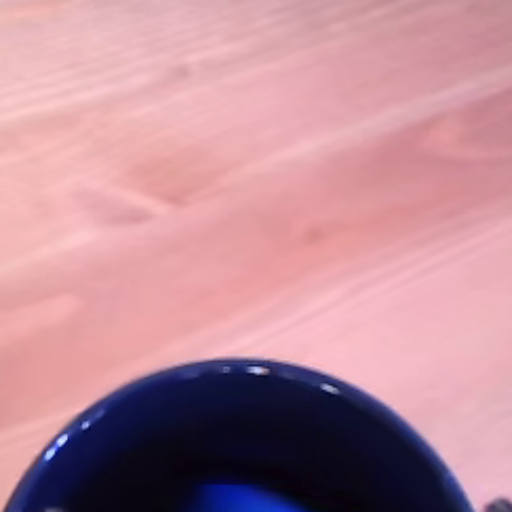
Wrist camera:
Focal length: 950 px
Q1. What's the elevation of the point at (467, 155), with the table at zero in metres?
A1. Its height is 0.000 meters.

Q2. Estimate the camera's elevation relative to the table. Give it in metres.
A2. The camera is at 0.245 meters.

